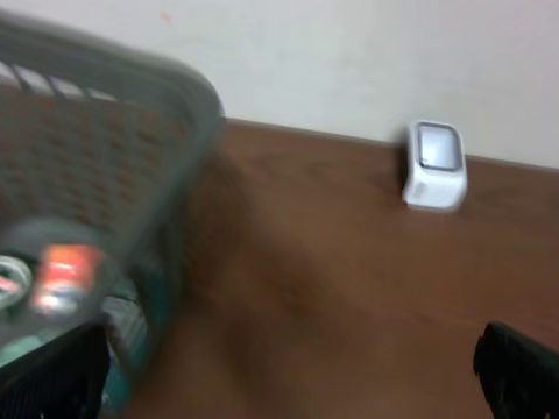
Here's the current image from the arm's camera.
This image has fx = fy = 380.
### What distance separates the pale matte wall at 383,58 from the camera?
Close to 57.2 cm.

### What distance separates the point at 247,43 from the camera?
Close to 58.8 cm.

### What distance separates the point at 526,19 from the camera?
Close to 50.3 cm.

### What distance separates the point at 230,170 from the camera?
Close to 61.4 cm.

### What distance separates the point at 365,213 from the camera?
Close to 58.8 cm.

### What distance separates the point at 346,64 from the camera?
Close to 58.7 cm.

